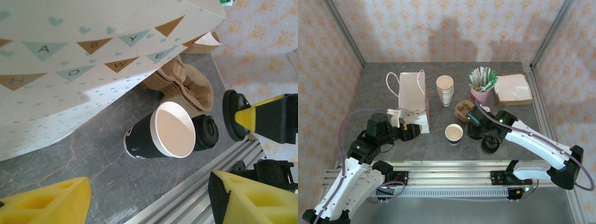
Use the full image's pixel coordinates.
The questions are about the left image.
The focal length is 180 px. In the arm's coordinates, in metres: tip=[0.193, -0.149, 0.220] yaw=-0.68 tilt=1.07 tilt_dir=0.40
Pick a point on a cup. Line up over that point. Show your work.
Cup: at (161, 136)
Going straight down, the gripper lands at: (47, 191)
Offset right in the picture ≈ 0.109 m
Offset up in the picture ≈ 0.070 m
Picture right, in the arm's axes = (cos(yaw), sin(yaw)) = (cos(-0.68), sin(-0.68)) = (0.778, -0.629)
Picture up, in the arm's axes = (-sin(yaw), cos(yaw)) = (0.629, 0.778)
Move = offset right × picture right + offset up × picture up = 0.109 × (0.778, -0.629) + 0.070 × (0.629, 0.778) = (0.129, -0.014) m
Target = tip + move = (0.193, -0.149) + (0.129, -0.014) = (0.322, -0.163) m
Length of the move = √(0.129² + (-0.014)²) = 0.130 m
Lined up before the move (within 0.02 m)? 0.130 ≥ 0.02, so no
